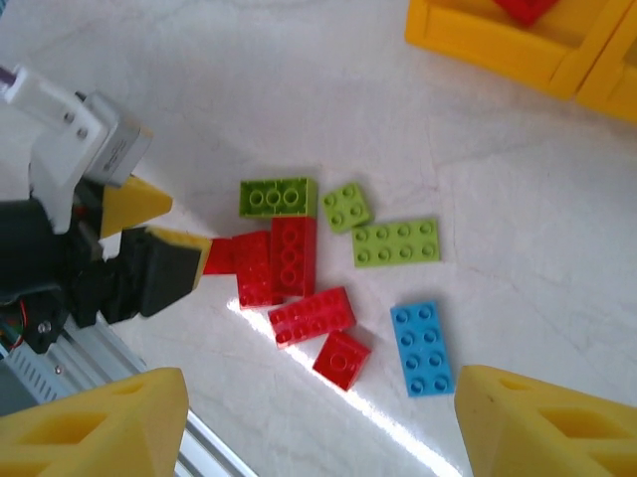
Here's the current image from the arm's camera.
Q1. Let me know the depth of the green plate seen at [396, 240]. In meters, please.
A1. Its depth is about 0.29 meters.

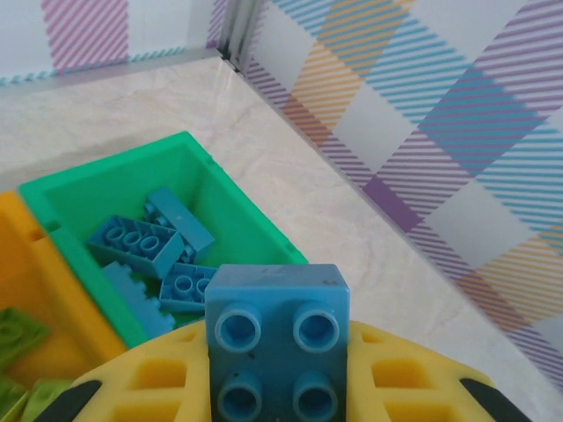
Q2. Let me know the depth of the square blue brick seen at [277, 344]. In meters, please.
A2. Its depth is about 0.07 meters.

